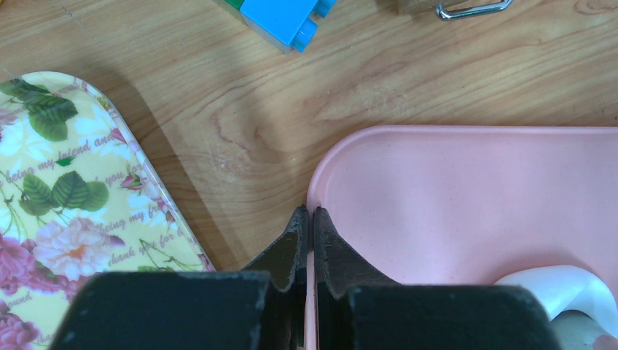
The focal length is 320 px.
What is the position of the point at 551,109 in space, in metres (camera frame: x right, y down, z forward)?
(0.114, -0.033, 0.150)

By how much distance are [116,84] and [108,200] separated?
0.051m

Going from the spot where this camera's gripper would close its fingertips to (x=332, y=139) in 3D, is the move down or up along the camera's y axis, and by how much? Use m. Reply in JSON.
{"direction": "up", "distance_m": 0.035}

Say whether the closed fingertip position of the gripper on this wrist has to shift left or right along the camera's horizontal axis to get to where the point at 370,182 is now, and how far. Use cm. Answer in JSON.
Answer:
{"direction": "right", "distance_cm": 2.8}

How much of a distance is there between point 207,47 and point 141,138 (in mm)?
49

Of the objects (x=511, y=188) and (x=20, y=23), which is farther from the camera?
(x=511, y=188)

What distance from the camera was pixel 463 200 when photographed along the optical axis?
0.515 ft

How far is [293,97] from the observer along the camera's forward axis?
139 millimetres

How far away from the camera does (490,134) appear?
150 millimetres

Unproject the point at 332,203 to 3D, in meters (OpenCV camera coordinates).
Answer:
(0.009, 0.012, 0.152)

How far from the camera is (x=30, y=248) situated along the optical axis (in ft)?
0.468

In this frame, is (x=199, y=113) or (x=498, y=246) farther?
(x=498, y=246)

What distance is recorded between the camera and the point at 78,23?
0.124 m

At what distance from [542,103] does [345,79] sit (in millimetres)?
97

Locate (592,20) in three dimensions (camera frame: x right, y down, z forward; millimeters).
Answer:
(125, -71, 141)

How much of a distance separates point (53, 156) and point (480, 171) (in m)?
0.194

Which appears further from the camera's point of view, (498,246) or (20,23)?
(498,246)

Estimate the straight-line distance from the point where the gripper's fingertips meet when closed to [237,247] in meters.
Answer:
0.041

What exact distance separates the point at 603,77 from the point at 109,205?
237mm

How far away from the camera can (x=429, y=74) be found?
141 mm

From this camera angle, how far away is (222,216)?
5.93 inches

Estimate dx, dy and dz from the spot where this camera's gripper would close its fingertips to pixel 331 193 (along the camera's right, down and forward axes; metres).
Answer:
(0.009, -0.010, 0.001)

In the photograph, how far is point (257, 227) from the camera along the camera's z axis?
154mm

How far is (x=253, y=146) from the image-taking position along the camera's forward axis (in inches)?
5.63

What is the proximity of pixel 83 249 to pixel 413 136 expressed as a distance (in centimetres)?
16.2
